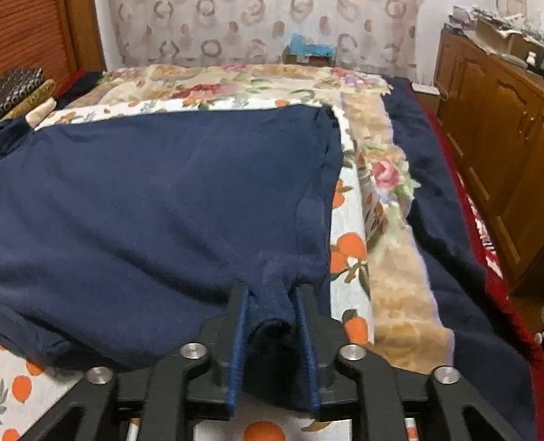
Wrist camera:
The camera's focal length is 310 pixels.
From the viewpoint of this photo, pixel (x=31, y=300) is 15.6 centimeters away.
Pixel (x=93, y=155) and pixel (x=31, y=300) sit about 21.5 centimeters from each other.
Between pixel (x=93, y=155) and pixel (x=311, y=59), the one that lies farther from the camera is pixel (x=311, y=59).
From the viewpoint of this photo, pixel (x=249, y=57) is 197.3 centimeters away.
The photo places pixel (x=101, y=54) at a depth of 193.5 centimeters.
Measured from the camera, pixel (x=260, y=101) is 41.0 centimeters away.
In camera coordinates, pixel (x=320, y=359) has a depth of 7.7 centimeters.
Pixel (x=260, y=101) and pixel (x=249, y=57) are 185.3 centimeters apart.
